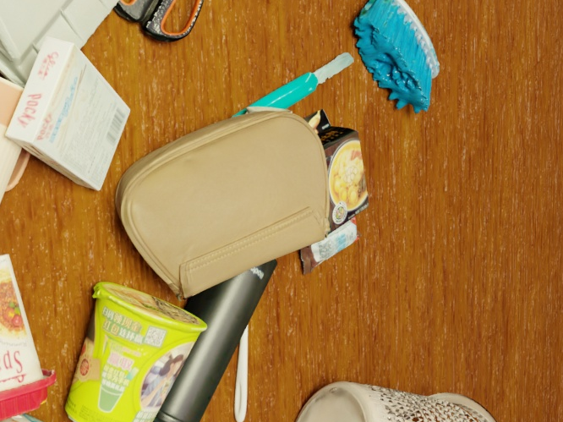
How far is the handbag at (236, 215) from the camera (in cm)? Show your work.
Endpoints: (126, 235), (324, 149)
True span ≈ 21.0 cm
Apparent span = √((324 − 126)² + (235 − 149)²) = 216 px
Focal length ≈ 780 px
Depth = focal length × true span ÷ apparent span = 780 × 21.0 ÷ 216 = 75.8 cm
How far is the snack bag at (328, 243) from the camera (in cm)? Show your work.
Endpoints: (301, 264), (357, 229)
True span ≈ 8.0 cm
Apparent span = √((357 − 301)² + (264 − 229)²) = 66 px
Depth = focal length × true span ÷ apparent span = 780 × 8.0 ÷ 66 = 94.5 cm
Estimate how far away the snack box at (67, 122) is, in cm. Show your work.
Endpoints: (82, 51), (38, 159)
True span ≈ 9.8 cm
Apparent span = √((82 − 38)² + (159 − 51)²) = 117 px
Depth = focal length × true span ÷ apparent span = 780 × 9.8 ÷ 117 = 65.3 cm
